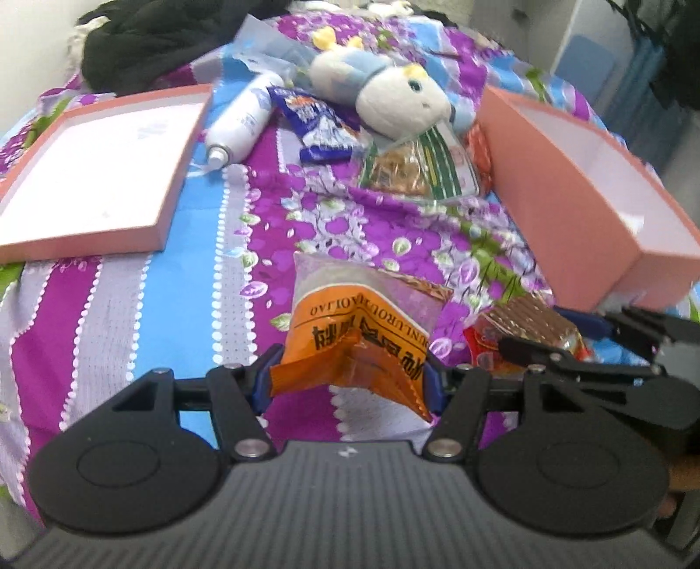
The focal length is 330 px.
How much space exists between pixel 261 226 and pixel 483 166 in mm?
297

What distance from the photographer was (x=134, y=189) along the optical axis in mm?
310

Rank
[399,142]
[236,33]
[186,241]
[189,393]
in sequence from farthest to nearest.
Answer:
[236,33], [399,142], [186,241], [189,393]

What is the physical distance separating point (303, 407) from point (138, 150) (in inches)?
15.78

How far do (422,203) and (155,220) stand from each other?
0.281 meters

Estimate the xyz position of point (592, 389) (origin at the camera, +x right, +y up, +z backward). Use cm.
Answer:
(11.7, -5.6, -11.8)

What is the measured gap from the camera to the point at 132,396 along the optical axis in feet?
0.238

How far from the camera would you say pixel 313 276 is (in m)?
0.145

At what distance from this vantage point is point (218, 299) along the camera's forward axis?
24.1 cm

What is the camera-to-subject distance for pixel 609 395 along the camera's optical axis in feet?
0.359

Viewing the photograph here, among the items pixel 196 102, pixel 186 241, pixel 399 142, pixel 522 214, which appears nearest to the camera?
pixel 186 241

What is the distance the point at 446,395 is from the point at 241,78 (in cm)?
63.3

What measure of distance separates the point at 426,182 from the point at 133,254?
32.8cm

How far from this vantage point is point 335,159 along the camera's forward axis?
395 mm

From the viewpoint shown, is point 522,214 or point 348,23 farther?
point 348,23

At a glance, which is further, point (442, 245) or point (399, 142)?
point (399, 142)

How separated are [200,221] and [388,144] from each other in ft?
0.911

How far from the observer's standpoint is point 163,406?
0.070 metres

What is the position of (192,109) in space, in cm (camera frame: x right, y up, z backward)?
(-25.6, 26.7, -43.7)

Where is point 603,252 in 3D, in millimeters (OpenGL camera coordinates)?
(232, 20, -233)

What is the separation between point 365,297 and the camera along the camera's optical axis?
0.133 metres

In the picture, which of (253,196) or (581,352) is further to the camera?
(253,196)

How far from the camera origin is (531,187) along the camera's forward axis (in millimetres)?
333
